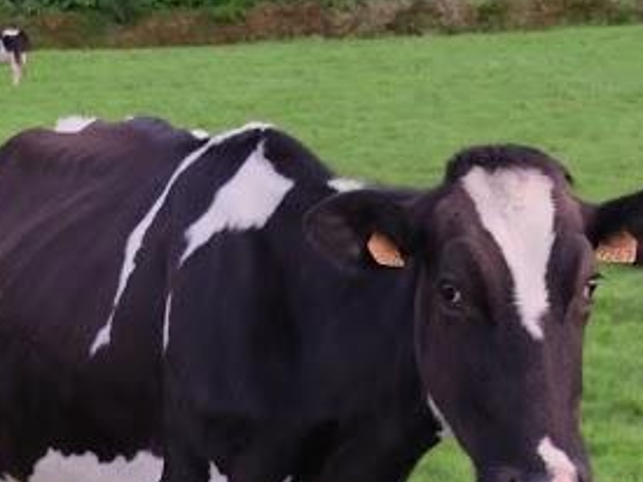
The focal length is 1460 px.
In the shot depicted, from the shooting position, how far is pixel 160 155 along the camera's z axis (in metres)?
4.92

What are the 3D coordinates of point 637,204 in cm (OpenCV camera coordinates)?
(74, -8, 346)

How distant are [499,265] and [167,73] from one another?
25.6 metres

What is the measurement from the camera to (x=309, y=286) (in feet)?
12.5

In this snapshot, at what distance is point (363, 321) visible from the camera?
369 centimetres

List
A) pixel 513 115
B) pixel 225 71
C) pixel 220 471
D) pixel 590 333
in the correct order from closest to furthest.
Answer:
pixel 220 471, pixel 590 333, pixel 513 115, pixel 225 71

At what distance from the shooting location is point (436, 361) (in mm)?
3315

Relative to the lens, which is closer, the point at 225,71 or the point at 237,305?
the point at 237,305

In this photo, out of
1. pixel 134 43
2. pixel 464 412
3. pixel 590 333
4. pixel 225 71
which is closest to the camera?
pixel 464 412

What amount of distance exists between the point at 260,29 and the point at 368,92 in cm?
2034

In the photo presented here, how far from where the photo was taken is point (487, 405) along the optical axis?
3.12 meters

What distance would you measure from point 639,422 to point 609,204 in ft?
17.7

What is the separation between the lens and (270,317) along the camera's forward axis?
3829 mm

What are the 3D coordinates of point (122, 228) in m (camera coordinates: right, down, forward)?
(-0.62, -0.04, 4.55)

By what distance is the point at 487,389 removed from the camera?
123 inches

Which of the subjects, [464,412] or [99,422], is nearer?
[464,412]

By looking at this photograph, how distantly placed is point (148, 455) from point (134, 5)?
43.3 m

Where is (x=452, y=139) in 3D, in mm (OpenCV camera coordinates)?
(1712, -1322, 19272)

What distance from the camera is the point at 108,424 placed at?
426cm

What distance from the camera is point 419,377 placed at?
3.54 meters

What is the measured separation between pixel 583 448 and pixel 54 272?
216cm

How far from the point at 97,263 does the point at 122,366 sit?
46 centimetres

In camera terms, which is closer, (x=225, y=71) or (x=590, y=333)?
(x=590, y=333)
